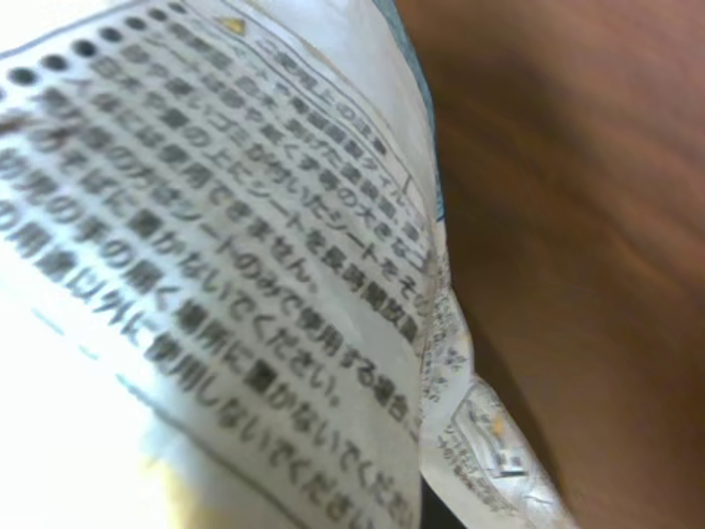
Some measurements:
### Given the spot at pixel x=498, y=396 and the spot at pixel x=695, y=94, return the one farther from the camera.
spot at pixel x=695, y=94

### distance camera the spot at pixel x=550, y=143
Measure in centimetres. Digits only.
18.1

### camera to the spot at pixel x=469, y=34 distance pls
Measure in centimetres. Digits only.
17.7

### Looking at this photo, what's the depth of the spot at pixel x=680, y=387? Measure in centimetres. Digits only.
18.5

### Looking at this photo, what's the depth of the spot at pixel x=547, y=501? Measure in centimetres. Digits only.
16.6

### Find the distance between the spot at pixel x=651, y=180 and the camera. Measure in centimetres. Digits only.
19.0

